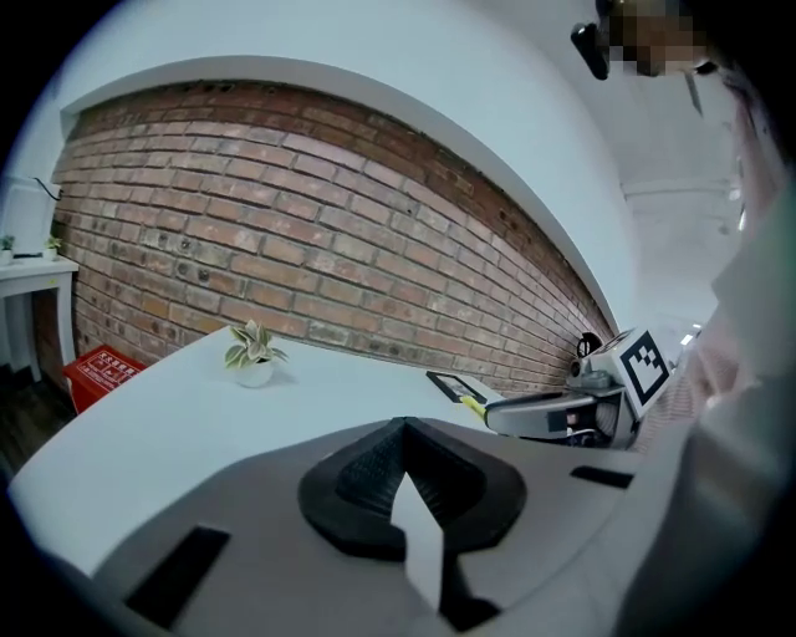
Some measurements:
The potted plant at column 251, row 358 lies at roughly 8 in from the camera.
